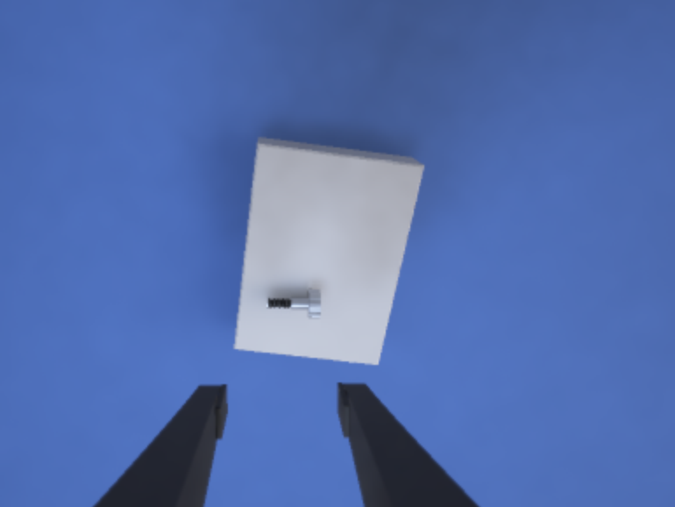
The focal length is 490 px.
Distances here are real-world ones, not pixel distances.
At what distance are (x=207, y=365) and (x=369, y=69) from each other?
15.4 centimetres

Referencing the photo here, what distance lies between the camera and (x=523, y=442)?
0.891 ft

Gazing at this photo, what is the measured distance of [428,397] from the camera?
0.26m

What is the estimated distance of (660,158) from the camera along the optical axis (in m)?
0.22

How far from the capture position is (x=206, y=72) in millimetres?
188

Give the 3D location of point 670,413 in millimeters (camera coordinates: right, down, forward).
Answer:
(168, 82, 274)

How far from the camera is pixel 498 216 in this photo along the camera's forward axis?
22.4 centimetres

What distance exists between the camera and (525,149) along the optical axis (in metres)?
0.21

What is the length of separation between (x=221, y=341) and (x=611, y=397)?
19.9 centimetres

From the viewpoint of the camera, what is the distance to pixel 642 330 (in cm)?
25.4

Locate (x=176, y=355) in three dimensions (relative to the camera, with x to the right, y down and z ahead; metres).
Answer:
(-0.080, 0.049, 0.230)

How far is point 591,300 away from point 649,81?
9.7 centimetres

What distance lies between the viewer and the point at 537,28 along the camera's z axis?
7.82 inches
